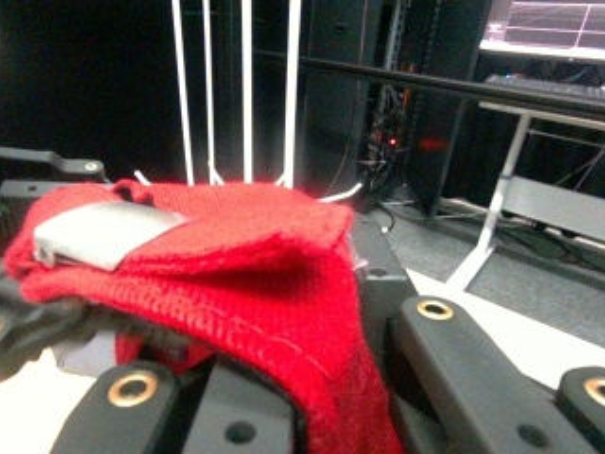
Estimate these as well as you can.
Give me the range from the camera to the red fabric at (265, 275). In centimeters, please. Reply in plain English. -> The depth of the red fabric at (265, 275) is 7.3 cm.
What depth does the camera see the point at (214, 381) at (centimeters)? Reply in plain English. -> The point at (214, 381) appears at a camera distance of 6.0 cm.
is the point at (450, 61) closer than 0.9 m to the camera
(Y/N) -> N.
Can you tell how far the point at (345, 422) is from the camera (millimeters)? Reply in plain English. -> The camera is separated from the point at (345, 422) by 65 mm.
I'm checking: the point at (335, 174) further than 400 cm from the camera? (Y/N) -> N.
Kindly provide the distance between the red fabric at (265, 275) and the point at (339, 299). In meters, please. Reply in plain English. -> The actual distance between the red fabric at (265, 275) and the point at (339, 299) is close to 0.014 m.
